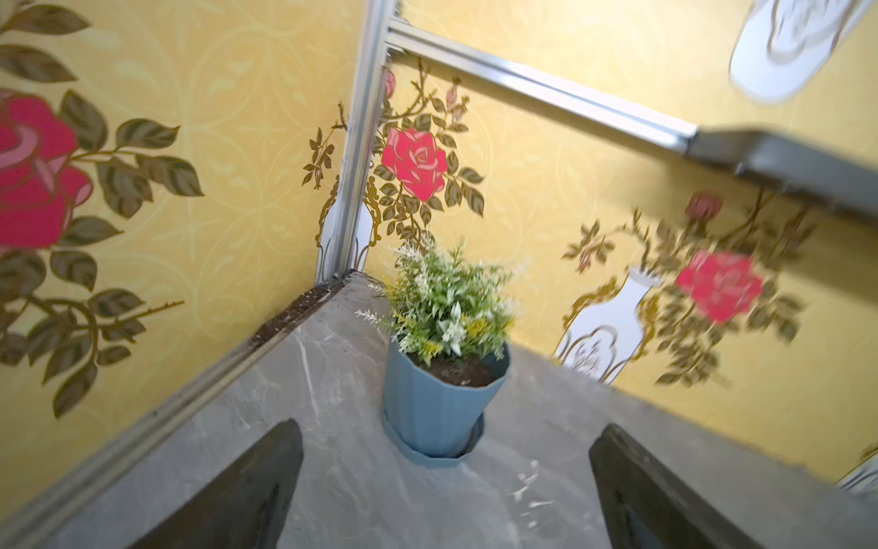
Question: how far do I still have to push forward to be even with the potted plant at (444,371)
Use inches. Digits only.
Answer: 6.3

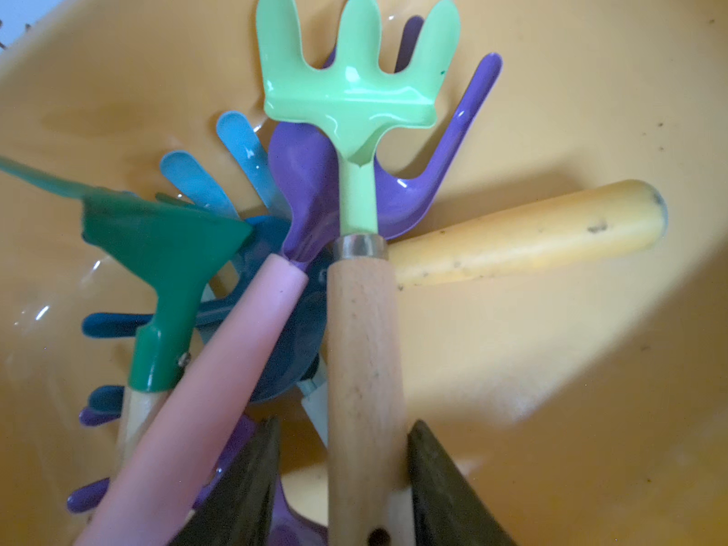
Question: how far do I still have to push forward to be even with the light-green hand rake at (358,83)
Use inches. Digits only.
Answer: 2.8

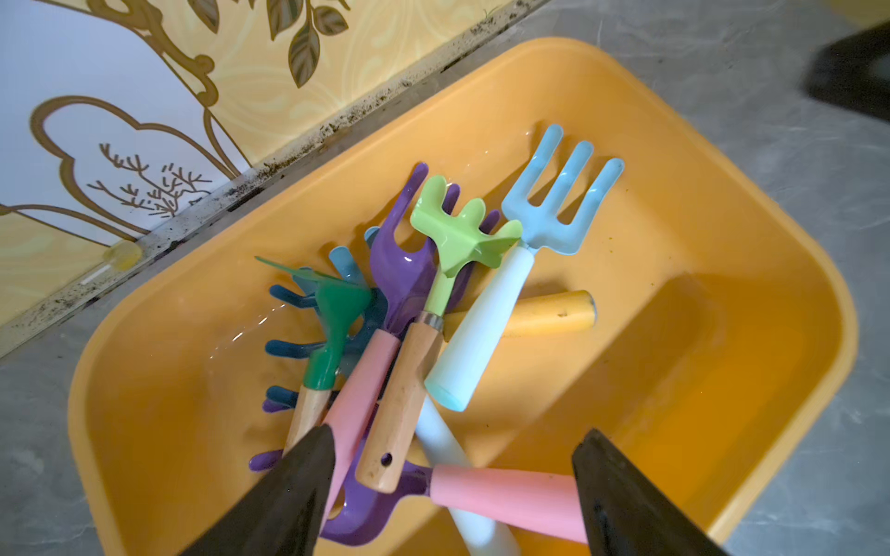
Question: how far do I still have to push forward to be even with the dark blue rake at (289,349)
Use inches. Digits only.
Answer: 3.7

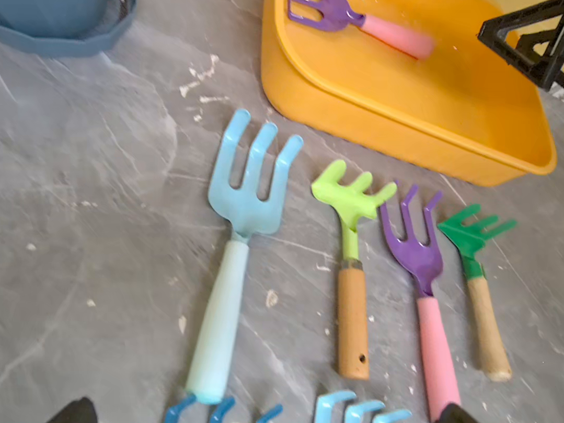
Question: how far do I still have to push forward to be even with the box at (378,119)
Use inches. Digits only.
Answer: 9.9

